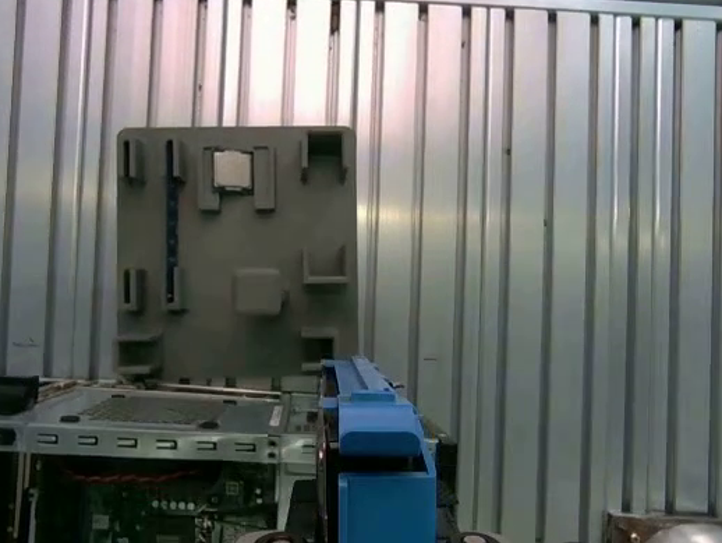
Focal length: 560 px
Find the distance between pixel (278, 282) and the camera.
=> 0.342m.
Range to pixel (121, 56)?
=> 0.487m.
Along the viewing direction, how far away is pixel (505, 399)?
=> 0.497m.
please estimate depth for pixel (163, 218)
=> 0.470m.
